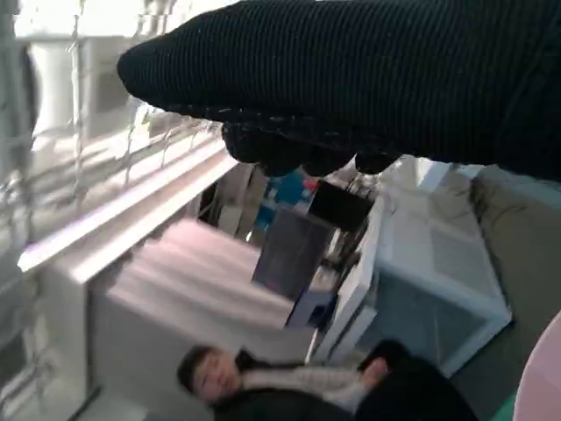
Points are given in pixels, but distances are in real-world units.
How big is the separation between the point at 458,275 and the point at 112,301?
2.91m

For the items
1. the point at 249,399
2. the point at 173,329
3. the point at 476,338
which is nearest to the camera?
the point at 249,399

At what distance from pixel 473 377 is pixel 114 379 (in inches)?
147.20

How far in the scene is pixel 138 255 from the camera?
3605 mm

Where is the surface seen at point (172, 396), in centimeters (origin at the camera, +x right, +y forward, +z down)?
(-115.1, 376.4, 201.5)

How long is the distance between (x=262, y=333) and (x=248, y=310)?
0.27 metres

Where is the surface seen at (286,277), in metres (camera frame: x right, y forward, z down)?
(0.043, 2.219, 0.430)

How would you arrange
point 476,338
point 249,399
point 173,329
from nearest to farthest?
point 249,399
point 476,338
point 173,329

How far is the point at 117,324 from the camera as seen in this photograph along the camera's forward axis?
3.42 metres

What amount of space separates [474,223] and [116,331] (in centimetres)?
338.3

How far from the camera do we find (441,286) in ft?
5.55

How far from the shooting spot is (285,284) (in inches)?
88.01

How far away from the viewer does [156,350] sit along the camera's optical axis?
3424 mm

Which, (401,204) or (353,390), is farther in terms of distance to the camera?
(401,204)

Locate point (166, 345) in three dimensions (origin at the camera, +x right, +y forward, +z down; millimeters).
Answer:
(-1078, 3337, 1292)

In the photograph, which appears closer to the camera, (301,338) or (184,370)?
(184,370)

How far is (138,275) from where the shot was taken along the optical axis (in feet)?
11.30

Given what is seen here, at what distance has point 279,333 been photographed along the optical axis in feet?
11.09

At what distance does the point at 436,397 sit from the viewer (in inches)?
46.12

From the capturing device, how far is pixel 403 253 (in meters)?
1.85

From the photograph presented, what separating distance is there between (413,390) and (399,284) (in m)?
0.69

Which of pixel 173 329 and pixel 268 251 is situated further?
pixel 173 329

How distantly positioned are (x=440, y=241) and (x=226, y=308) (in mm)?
2158
